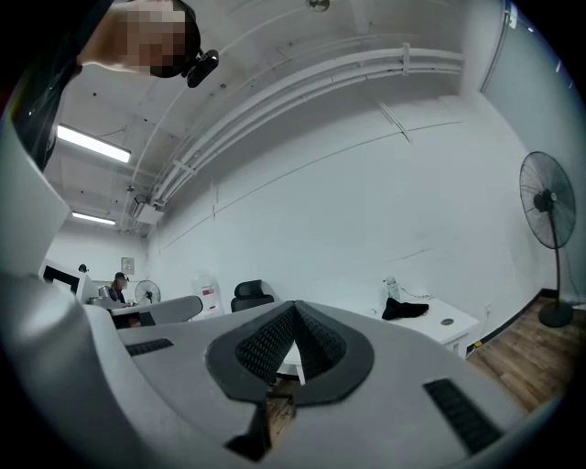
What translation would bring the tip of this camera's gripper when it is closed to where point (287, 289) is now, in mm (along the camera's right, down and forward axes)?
(-52, 475, 1105)

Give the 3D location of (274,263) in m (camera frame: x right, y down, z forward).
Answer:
(-0.185, 0.297, 1.301)

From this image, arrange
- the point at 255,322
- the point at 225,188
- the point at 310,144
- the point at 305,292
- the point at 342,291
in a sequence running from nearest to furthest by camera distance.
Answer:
the point at 255,322
the point at 342,291
the point at 305,292
the point at 310,144
the point at 225,188

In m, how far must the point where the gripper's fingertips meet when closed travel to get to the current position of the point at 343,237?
1.053

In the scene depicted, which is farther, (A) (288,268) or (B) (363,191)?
(A) (288,268)

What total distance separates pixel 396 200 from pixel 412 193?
0.515 feet

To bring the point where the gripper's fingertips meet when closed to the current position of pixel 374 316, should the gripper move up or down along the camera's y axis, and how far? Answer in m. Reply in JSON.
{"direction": "down", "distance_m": 0.498}

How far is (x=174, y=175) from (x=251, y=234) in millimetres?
1542

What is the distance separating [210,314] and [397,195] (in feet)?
7.564

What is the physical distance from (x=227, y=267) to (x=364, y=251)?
148.8 centimetres

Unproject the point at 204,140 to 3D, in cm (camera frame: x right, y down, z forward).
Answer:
(-102.3, -106.0, 125.6)

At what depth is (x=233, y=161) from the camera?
180.7 centimetres

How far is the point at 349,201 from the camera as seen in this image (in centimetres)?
109.0

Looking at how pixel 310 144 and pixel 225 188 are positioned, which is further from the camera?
pixel 225 188

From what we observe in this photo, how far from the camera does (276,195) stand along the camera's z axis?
54.70 inches

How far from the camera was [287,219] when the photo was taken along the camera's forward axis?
1304 mm

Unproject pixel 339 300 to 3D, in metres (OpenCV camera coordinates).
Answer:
(0.368, 0.551, 1.015)

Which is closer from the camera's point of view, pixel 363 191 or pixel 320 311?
pixel 320 311

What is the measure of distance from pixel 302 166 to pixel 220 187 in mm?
1272

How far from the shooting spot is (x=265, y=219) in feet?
4.612

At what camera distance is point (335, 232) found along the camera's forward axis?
1107 millimetres

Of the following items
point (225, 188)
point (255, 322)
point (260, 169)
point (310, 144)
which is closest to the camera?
point (255, 322)

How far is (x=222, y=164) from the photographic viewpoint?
1921 mm

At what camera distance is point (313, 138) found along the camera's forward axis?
1.312m

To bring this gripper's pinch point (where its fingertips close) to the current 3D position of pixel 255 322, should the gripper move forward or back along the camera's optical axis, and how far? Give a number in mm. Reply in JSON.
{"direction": "back", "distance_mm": 32}

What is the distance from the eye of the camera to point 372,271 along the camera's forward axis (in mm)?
950

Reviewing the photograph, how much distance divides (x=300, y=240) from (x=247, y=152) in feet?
4.760
